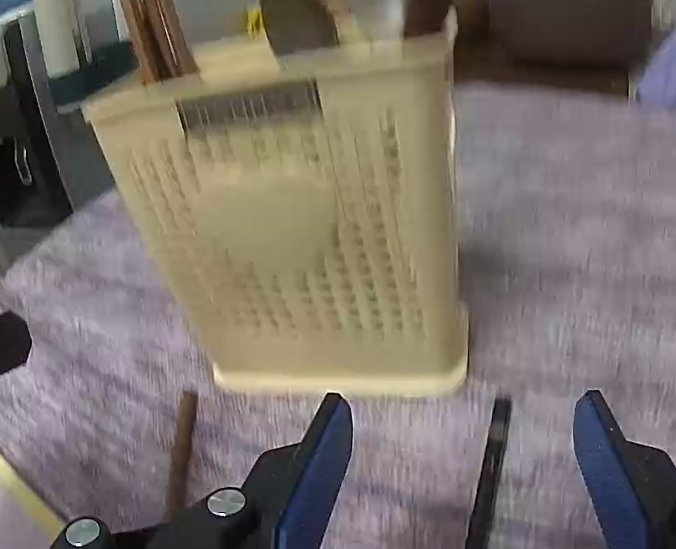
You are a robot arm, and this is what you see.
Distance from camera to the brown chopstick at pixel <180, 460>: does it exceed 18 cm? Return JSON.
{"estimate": true}
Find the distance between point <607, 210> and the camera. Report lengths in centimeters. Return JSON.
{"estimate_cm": 31.7}
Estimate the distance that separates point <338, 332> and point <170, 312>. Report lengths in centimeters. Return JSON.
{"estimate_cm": 15.5}
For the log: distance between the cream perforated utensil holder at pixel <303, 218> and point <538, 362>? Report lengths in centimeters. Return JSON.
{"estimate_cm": 13.2}
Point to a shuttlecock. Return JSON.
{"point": null}
